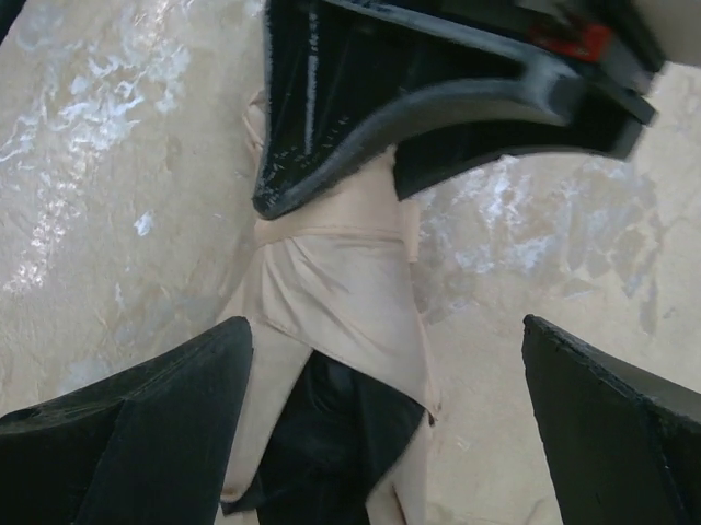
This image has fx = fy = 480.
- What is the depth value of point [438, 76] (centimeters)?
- Roughly 11.3cm.
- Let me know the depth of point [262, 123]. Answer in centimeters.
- Roughly 19.7cm.
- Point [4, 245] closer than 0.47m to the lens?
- Yes.
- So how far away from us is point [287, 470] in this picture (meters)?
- Roughly 0.153m.
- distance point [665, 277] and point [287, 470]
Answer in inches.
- Roughly 9.5in.
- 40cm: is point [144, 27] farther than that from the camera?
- No.
